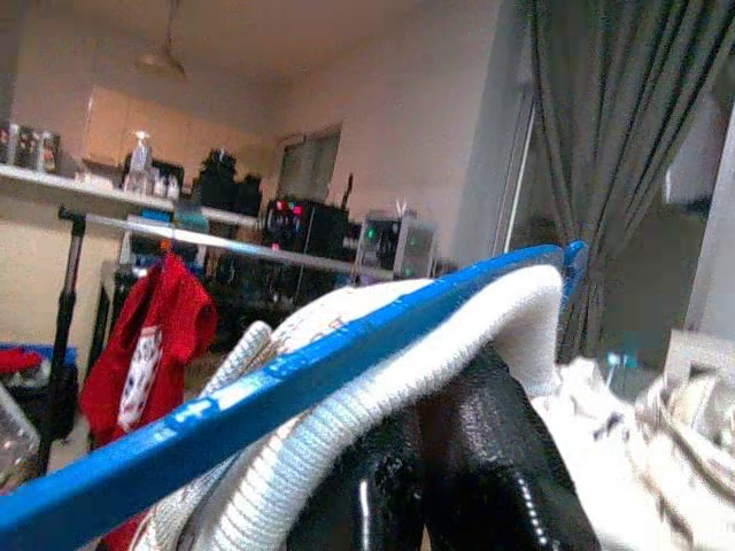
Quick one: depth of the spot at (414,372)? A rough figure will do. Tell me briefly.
The range from the camera to the spot at (414,372) is 6 centimetres.
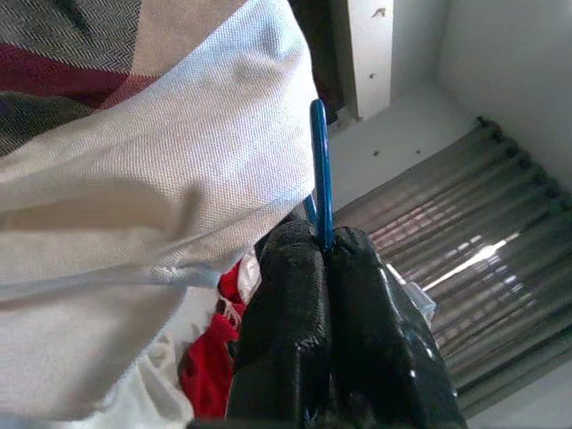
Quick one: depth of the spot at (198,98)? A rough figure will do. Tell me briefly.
The range from the camera to the spot at (198,98) is 11 centimetres.
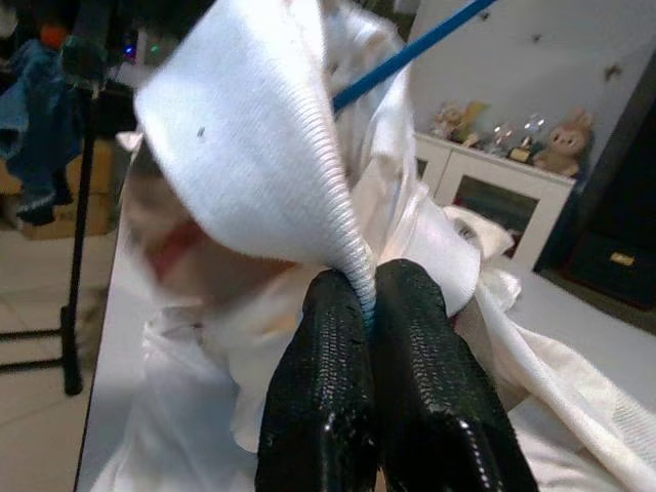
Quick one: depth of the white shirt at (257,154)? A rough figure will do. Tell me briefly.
The range from the camera to the white shirt at (257,154) is 9 centimetres.
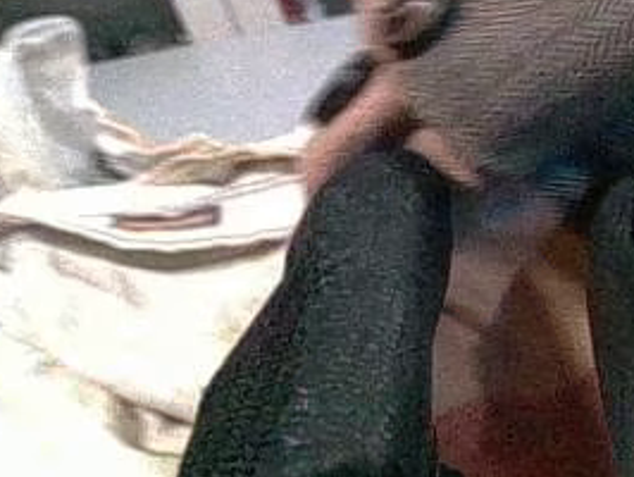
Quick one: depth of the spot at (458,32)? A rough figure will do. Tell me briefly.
The range from the camera to the spot at (458,32) is 9 centimetres.
